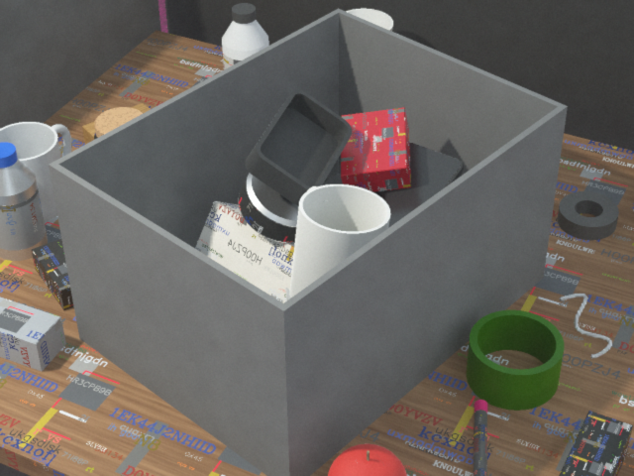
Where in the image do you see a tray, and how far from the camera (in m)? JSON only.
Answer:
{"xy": [298, 147], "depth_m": 1.217}

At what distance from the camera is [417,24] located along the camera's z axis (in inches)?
63.96

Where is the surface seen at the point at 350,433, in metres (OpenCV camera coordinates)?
(0.031, 0.183, 1.142)

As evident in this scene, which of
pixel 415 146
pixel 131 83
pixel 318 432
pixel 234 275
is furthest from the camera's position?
pixel 131 83

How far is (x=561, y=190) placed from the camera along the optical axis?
1453mm

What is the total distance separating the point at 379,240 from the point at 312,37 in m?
0.37

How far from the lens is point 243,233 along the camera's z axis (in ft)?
4.08

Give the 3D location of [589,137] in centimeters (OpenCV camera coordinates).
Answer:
(35.8, -13.2, 160.3)

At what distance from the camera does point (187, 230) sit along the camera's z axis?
1.31 m

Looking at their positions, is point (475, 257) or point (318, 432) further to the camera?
point (475, 257)

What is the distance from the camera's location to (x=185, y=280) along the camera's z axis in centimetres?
104.9

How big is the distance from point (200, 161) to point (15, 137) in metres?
0.28

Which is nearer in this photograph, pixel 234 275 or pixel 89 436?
pixel 234 275

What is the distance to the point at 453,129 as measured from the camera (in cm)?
130.8

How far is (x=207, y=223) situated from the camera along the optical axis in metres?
1.27

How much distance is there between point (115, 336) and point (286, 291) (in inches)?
6.85

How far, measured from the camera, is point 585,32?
151.8cm

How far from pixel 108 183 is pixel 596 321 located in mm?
521
